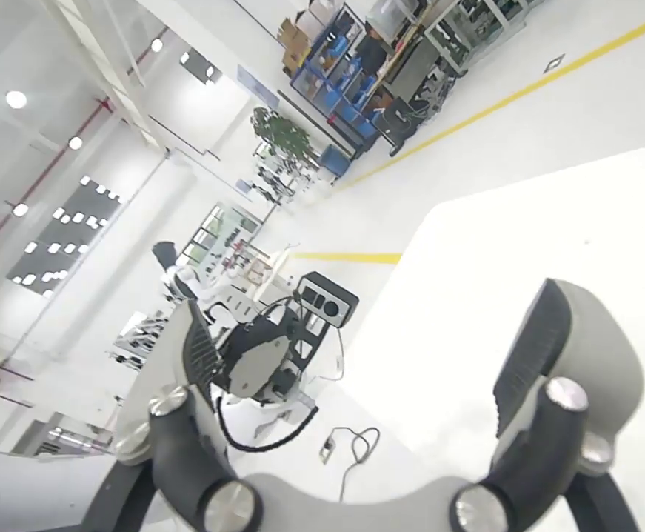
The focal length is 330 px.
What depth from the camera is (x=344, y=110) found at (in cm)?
499.6

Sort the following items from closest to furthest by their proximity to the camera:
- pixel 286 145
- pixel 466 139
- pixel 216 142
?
pixel 466 139 < pixel 286 145 < pixel 216 142

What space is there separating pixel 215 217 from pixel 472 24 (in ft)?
17.90

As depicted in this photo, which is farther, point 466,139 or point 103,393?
point 103,393

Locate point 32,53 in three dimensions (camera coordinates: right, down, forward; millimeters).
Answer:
(-4391, -3252, 5787)

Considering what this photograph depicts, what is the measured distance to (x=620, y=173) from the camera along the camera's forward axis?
484 mm

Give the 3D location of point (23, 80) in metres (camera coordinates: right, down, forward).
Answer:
(-4.571, -2.860, 5.832)

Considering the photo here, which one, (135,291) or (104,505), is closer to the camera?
(104,505)

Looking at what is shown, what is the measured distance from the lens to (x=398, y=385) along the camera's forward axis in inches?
25.34

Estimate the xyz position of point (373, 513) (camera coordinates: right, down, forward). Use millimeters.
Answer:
(10, 45, 57)

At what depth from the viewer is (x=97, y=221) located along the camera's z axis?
6.89m

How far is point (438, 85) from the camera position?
12.953ft

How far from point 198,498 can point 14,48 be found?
7675mm

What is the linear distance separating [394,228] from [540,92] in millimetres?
1411

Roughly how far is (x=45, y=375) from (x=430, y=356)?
7.83 m

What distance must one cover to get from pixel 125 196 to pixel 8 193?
1682 millimetres

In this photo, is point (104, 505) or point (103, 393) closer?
point (104, 505)

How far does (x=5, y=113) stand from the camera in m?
5.73

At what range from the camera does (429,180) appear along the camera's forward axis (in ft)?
9.32

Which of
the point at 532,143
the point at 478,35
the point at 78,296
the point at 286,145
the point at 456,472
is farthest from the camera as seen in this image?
the point at 78,296

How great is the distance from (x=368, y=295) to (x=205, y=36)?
4.35 m

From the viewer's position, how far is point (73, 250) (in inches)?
266.54

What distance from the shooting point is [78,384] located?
6.46 metres
